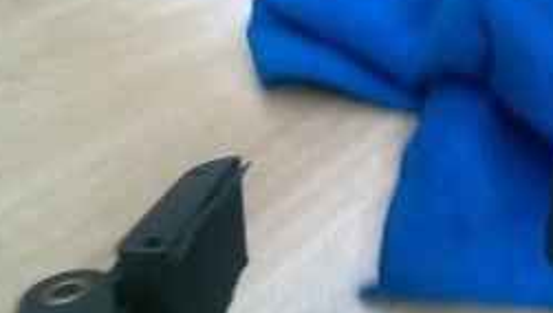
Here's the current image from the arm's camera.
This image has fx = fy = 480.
Query: camera to the spot at pixel 382,186 distance pls
Result: 17.0 cm.
Query: Judging from the image, how far is the spot at pixel 512,254 from the spot at pixel 538,159?
Result: 3.8 cm.
Query: Range to the spot at pixel 448,100?
Result: 17.3 cm.
Query: Can you tell how far the spot at pixel 512,254 is from the camera?
Result: 14.7 cm.
Query: The spot at pixel 373,104 — depth?
Result: 19.2 cm.
Query: How far away does the spot at pixel 538,159 sit from the point where this was shot?
Result: 16.2 cm.
